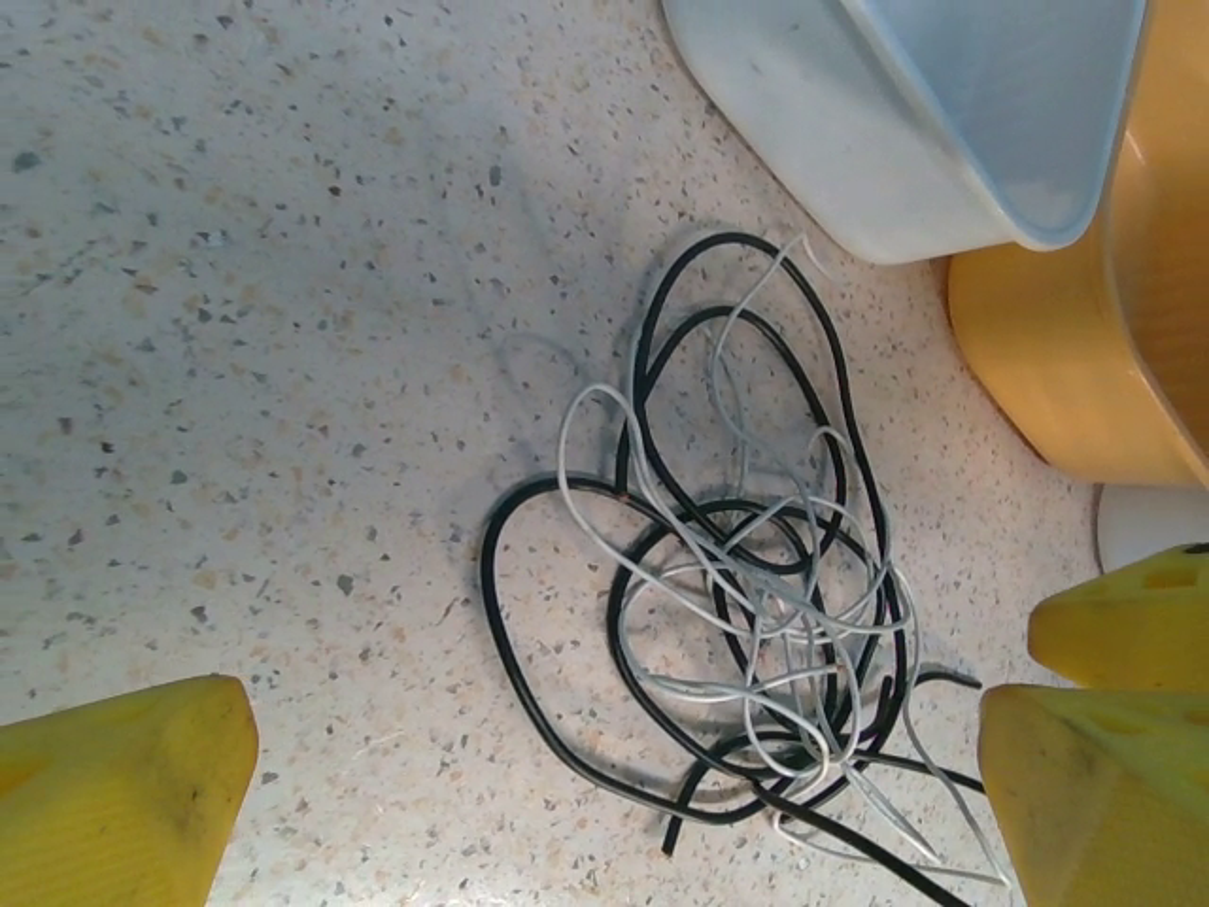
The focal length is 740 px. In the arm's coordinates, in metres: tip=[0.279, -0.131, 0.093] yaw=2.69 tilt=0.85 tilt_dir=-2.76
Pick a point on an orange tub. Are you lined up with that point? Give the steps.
Orange tub: at (1085, 335)
Spot straight below the gripper: (384, 644)
Offset right in the picture ≈ 0.218 m
Offset up in the picture ≈ 0.093 m
Picture right, in the arm's axes = (cos(yaw), sin(yaw)) = (cos(2.69), sin(2.69)) = (-0.900, 0.436)
Picture up, in the arm's axes = (-sin(yaw), cos(yaw)) = (-0.436, -0.900)
Move = offset right · picture right + offset up · picture up = 0.218 · (-0.900, 0.436) + 0.093 · (-0.436, -0.900) = (-0.237, 0.011) m
Goal = tip + move = (0.279, -0.131) + (-0.237, 0.011) = (0.042, -0.120) m
Length of the move = √((-0.237)² + 0.011²) = 0.237 m
Lined up (within 0.02 m)? 0.237 ≥ 0.02, so no
